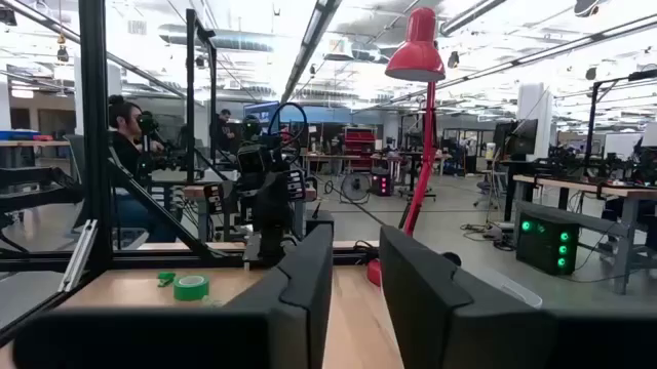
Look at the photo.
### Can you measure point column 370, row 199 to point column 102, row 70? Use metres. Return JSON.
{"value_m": 5.383}

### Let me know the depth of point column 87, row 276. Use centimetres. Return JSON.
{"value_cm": 66.0}

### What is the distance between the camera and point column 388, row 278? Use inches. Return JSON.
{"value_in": 3.7}

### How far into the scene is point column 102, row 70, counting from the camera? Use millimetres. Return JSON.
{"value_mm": 656}

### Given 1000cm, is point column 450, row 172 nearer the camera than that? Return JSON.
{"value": true}

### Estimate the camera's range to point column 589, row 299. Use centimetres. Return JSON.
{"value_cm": 251.1}

